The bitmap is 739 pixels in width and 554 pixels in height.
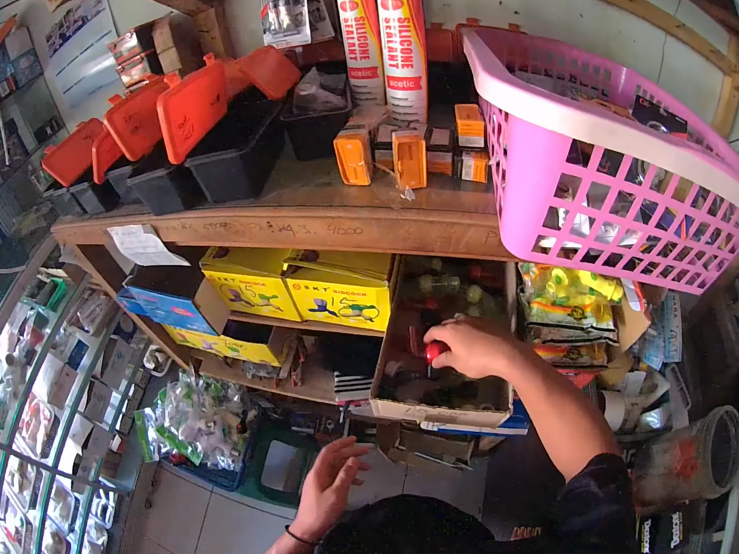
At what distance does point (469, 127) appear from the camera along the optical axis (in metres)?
0.28

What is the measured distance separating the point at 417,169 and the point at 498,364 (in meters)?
0.22

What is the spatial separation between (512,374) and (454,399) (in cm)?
13.5

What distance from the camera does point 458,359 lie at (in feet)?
1.20

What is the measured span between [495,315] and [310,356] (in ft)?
1.39

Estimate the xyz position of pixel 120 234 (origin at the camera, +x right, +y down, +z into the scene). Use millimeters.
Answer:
(-355, -65, 356)

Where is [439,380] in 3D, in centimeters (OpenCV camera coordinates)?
(9.9, 14.4, 42.8)

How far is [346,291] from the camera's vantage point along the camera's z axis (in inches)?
17.82

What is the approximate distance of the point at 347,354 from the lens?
695 millimetres

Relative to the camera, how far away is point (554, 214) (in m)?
0.20

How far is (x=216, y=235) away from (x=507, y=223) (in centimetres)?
29.9

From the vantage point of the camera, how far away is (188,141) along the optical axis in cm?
27.1

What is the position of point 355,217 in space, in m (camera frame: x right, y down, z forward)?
(-0.013, -0.056, 0.298)

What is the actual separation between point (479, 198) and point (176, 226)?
1.114 ft

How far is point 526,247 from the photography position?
22.6cm

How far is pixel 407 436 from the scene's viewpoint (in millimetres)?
1049

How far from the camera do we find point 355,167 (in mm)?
303

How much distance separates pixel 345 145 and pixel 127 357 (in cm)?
133.8
